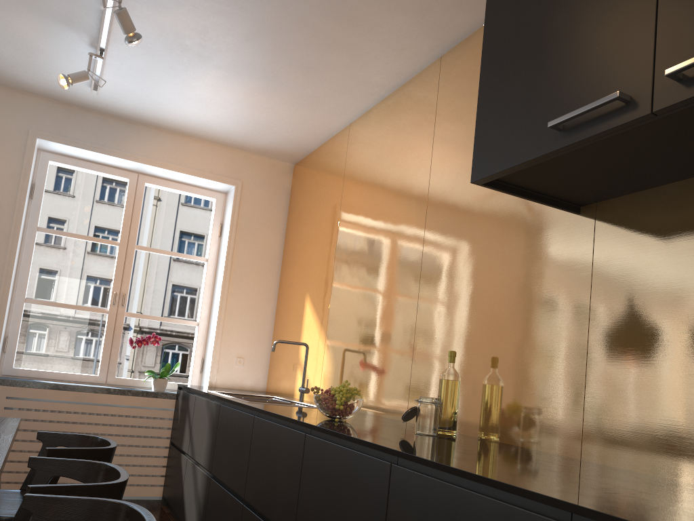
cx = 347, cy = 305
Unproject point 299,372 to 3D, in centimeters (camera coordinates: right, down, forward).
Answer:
(-34, 48, 425)

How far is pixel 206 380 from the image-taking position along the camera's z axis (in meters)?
4.69

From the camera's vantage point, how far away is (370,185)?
12.1 ft

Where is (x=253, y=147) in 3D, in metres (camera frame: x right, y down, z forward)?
(-0.74, -1.25, 4.74)

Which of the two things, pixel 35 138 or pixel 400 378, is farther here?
pixel 35 138

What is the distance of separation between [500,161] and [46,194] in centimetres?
5615

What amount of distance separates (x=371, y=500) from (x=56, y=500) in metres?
0.86

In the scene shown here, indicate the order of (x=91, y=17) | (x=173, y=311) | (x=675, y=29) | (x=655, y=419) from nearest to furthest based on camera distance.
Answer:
(x=675, y=29), (x=655, y=419), (x=91, y=17), (x=173, y=311)

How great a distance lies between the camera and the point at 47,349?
49521mm

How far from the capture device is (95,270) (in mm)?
51525

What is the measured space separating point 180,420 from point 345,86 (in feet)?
8.22

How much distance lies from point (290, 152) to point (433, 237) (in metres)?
2.19

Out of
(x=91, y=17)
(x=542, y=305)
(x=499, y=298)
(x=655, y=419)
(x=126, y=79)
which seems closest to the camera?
(x=655, y=419)

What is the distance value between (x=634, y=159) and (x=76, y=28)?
2.99 meters

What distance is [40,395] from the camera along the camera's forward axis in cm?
411

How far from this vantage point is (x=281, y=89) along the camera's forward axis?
146 inches

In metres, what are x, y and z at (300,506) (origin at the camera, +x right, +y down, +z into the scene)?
(-0.17, 0.73, 2.18)

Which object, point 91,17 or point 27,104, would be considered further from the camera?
point 27,104

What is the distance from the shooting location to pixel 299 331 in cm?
436

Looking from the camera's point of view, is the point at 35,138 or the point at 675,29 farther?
the point at 35,138

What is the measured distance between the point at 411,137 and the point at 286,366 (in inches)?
78.7

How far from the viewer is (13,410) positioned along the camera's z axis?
4031mm

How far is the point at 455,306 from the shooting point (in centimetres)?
271
